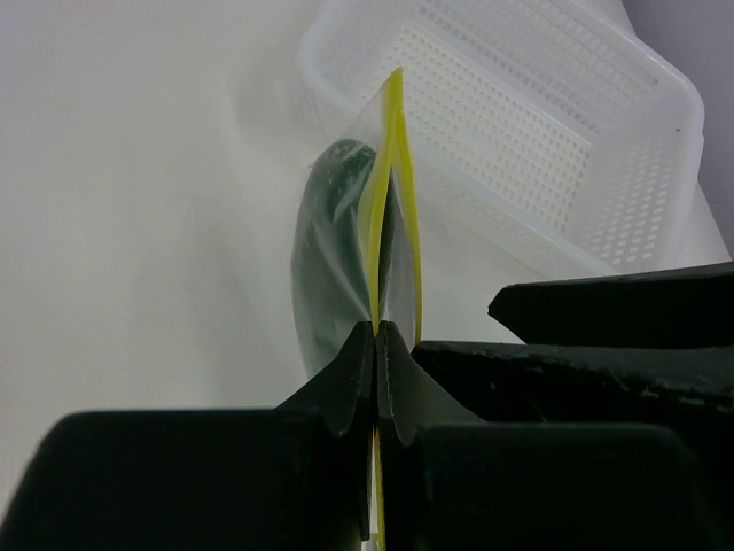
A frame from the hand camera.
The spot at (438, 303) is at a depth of 410 mm.
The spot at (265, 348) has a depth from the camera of 354 mm.
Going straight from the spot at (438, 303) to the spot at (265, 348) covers 159 mm.
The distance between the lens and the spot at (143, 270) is 344 mm.
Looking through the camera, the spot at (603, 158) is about 504 mm away.
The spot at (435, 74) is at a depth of 482 mm.
